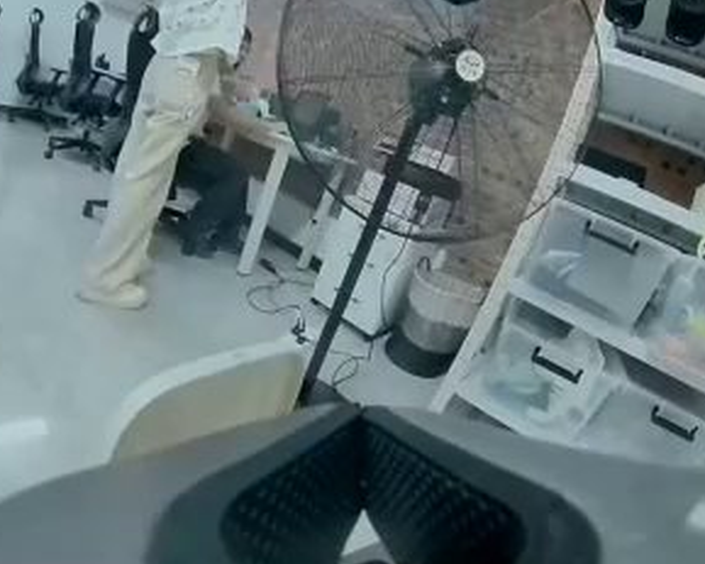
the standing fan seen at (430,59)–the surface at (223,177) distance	1.35 m.
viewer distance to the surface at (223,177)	1.75 m.
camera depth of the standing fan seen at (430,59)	0.68 m.
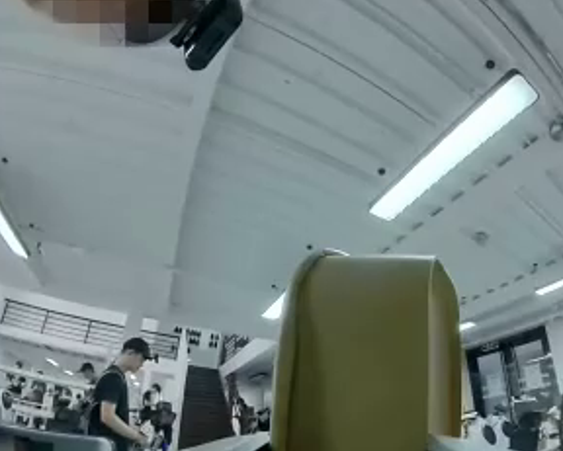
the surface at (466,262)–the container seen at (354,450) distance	3.57 m.
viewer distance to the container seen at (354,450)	0.07 m.
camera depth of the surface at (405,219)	2.51 m.
